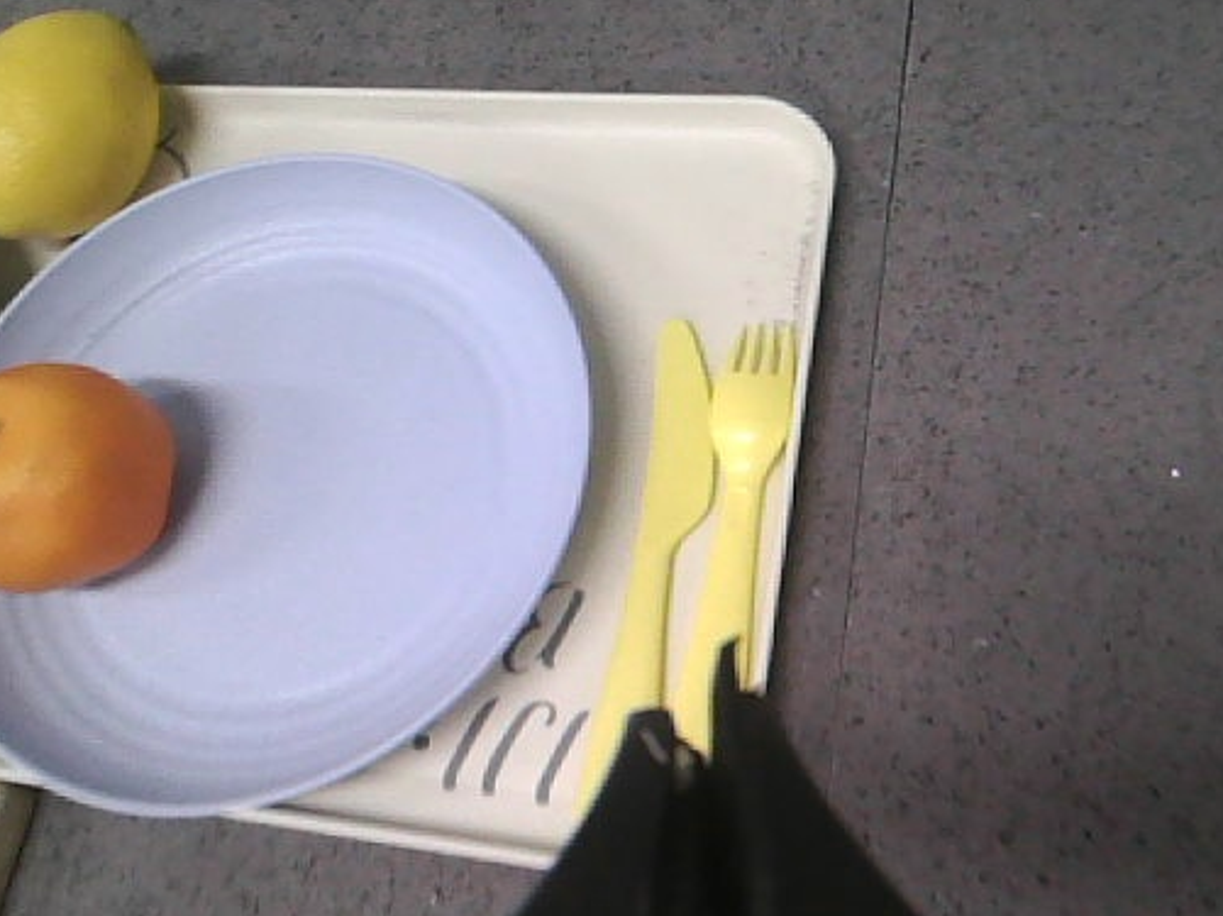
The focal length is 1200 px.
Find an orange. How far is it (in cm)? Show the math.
Position in the image: (45, 465)
Opposite edges: (47, 362), (47, 587)
Size in pixels = 587 − 362 = 225 px
Actual size ≈ 6.7 cm
Distance = focal length × actual size / size in pixels = 1200 × 6.7 / 225 = 35.7 cm
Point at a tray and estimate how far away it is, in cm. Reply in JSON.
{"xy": [665, 203], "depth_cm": 41.9}
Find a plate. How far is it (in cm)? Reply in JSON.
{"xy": [360, 355], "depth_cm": 41.8}
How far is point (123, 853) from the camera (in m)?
0.364
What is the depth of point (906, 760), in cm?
33.9
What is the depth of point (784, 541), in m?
0.357
